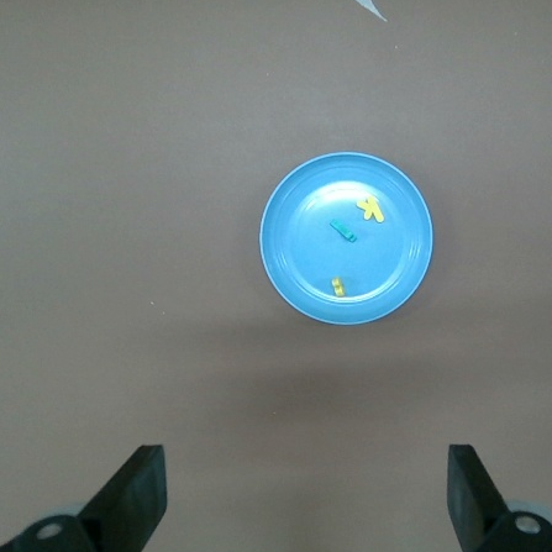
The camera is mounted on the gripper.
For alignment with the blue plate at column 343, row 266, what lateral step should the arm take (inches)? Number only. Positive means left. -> -0.6
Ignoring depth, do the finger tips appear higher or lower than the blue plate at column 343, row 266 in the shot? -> lower
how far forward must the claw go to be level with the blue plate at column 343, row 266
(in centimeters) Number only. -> 40.9
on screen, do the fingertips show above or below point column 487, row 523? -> above
